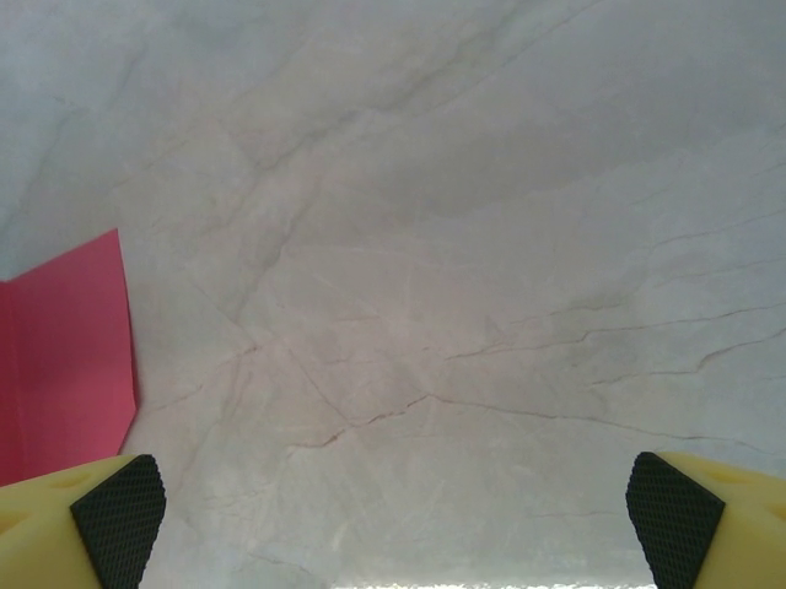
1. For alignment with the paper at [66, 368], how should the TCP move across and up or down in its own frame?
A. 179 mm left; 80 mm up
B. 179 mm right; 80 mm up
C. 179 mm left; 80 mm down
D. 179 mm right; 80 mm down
C. 179 mm left; 80 mm down
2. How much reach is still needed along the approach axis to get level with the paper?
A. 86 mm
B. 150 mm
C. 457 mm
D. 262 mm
B. 150 mm
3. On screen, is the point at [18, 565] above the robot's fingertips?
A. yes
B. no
B. no
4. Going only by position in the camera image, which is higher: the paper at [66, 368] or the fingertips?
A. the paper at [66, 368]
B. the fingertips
A. the paper at [66, 368]
